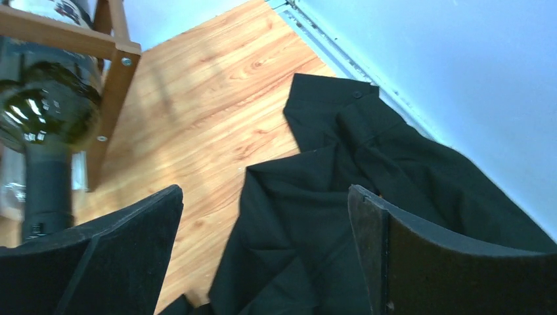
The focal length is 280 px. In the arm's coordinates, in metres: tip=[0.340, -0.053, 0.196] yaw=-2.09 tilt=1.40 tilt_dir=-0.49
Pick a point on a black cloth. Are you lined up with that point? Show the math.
Black cloth: pixel (289, 272)
Where the gripper would land if lowered straight down: (291, 251)
Gap right in the image ~ -0.001 m
Gap up in the image ~ -0.022 m
Image right, in the arm's axes = (cos(yaw), sin(yaw)) = (cos(-2.09), sin(-2.09)) = (-0.496, -0.868)
Image up, in the arm's axes = (-sin(yaw), cos(yaw)) = (0.868, -0.496)
Move = gap right * image right + gap up * image up = -0.001 * (-0.496, -0.868) + (-0.022) * (0.868, -0.496) = (-0.019, 0.012) m
New position = tip + move = (0.340, -0.053) + (-0.019, 0.012) = (0.321, -0.041) m
Distance to move = sqrt((-0.019)**2 + 0.012**2) = 0.022 m
Lined up (within 0.02 m)? 0.022 >= 0.02, so no
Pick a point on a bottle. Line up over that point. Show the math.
Bottle: pixel (49, 75)
Where the gripper would land if lowered straight down: (291, 251)
Gap right in the image ~ -0.176 m
Gap up in the image ~ 0.107 m
Image right, in the arm's axes = (cos(yaw), sin(yaw)) = (cos(-2.09), sin(-2.09)) = (-0.496, -0.868)
Image up, in the arm's axes = (-sin(yaw), cos(yaw)) = (0.868, -0.496)
Move = gap right * image right + gap up * image up = -0.176 * (-0.496, -0.868) + 0.107 * (0.868, -0.496) = (0.180, 0.100) m
New position = tip + move = (0.340, -0.053) + (0.180, 0.100) = (0.520, 0.047) m
Distance to move = sqrt(0.180**2 + 0.100**2) = 0.206 m
Already lined up (within 0.02 m)? 0.206 >= 0.02, so no
